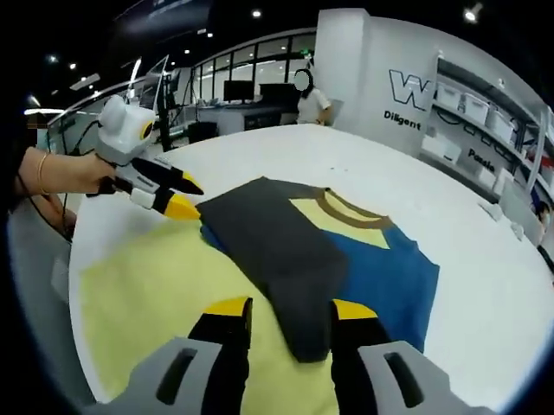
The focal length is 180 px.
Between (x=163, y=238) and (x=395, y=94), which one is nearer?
(x=163, y=238)

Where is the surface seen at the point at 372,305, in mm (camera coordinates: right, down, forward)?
(87, 91, 156)

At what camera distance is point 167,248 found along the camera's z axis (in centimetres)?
19.4

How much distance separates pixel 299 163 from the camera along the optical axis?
1.442ft

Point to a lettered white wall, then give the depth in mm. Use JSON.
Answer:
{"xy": [407, 95], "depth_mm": 1580}

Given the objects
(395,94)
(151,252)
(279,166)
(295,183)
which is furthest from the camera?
(395,94)

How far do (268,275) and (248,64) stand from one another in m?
4.814

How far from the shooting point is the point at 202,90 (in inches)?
170.20

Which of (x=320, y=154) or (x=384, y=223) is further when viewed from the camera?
(x=320, y=154)

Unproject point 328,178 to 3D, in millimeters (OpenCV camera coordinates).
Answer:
(90, -83, 383)

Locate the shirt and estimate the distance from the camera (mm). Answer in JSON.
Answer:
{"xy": [347, 251], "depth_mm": 215}

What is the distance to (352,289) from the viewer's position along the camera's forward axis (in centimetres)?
17.2

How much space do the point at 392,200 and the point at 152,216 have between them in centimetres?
45.4

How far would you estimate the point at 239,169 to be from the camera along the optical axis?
391 millimetres

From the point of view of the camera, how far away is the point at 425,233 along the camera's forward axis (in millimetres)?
260

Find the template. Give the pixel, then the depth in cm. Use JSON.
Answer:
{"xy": [156, 285], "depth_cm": 15.1}

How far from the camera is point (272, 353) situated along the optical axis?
0.391ft

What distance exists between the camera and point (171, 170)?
21.8 cm

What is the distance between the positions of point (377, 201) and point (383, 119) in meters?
2.370

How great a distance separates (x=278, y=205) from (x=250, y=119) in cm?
206.5
